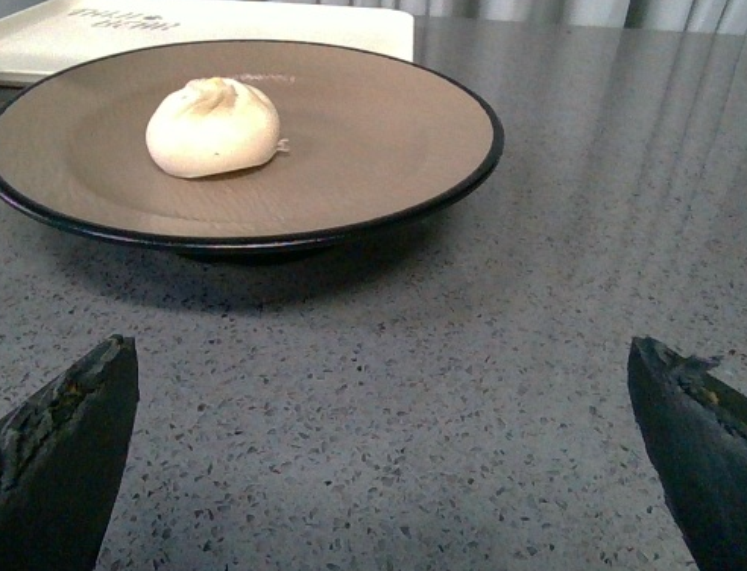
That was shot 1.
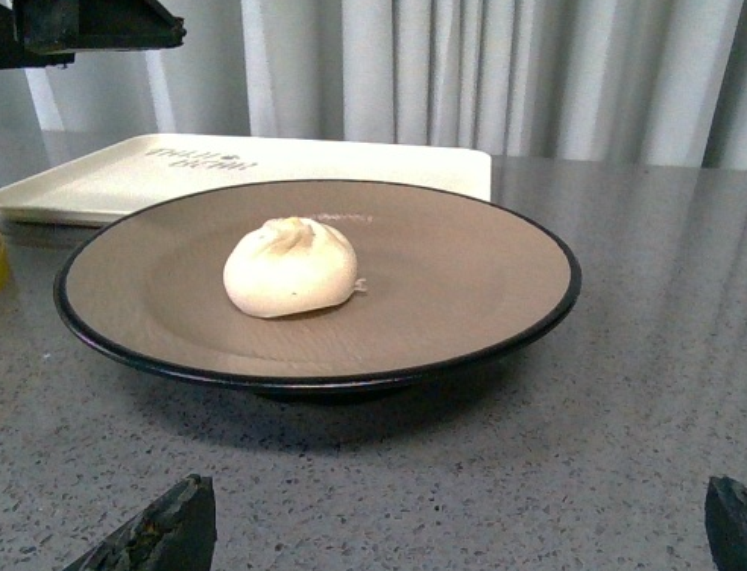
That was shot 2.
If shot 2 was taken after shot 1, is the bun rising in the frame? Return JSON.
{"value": "no"}

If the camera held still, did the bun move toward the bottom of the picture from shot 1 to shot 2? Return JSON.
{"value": "yes"}

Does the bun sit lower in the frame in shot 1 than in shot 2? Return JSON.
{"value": "no"}

